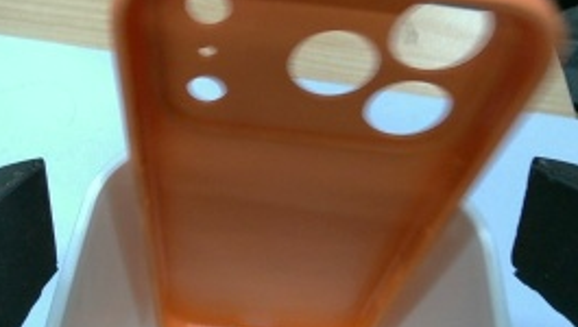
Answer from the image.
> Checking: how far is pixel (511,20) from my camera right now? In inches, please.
3.1
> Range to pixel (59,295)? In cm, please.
9.1
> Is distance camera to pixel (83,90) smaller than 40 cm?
Yes
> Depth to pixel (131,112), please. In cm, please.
8.9
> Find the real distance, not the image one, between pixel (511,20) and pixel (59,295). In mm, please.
96
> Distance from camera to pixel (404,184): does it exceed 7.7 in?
No
